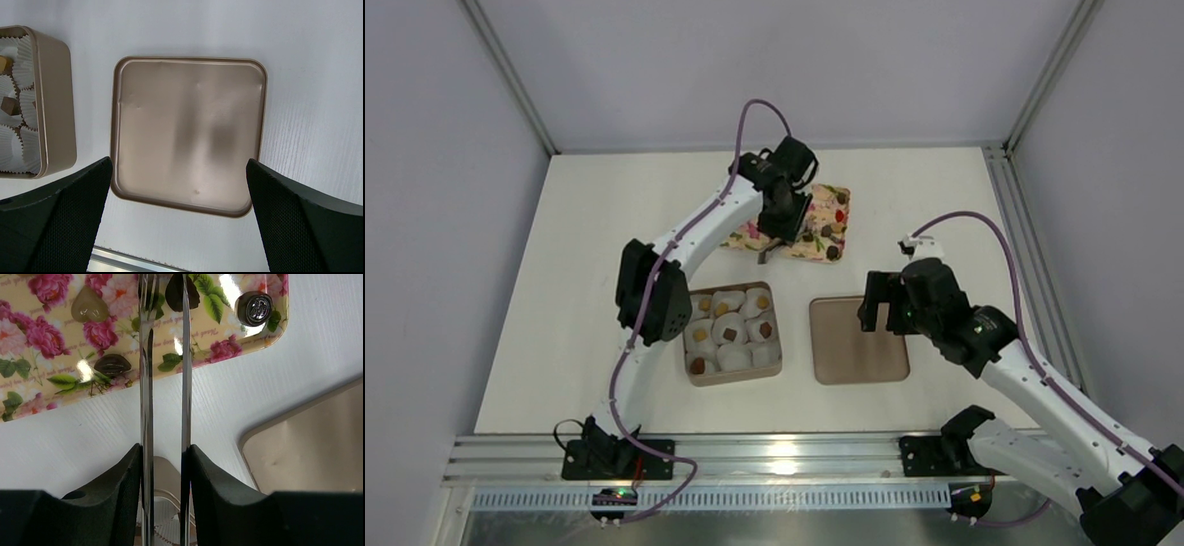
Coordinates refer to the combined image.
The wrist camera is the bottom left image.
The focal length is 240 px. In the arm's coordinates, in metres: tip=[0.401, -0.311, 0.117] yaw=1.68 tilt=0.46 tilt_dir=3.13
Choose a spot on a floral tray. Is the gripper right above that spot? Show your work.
Floral tray: at (26, 352)
Where the gripper would land: (160, 398)
Offset right in the image ~ -0.118 m
Offset up in the image ~ 0.047 m
Image right, in the arm's axes = (cos(yaw), sin(yaw)) = (cos(1.68), sin(1.68)) = (-0.109, 0.994)
Image up, in the arm's axes = (-sin(yaw), cos(yaw)) = (-0.994, -0.109)
Move = offset right * image right + offset up * image up = -0.118 * (-0.109, 0.994) + 0.047 * (-0.994, -0.109) = (-0.034, -0.122) m
Goal = tip + move = (0.401, -0.311) + (-0.034, -0.122) = (0.367, -0.433) m
Distance to move = sqrt((-0.034)**2 + (-0.122)**2) = 0.127 m
Lined up (within 0.02 m)? 0.127 >= 0.02, so no
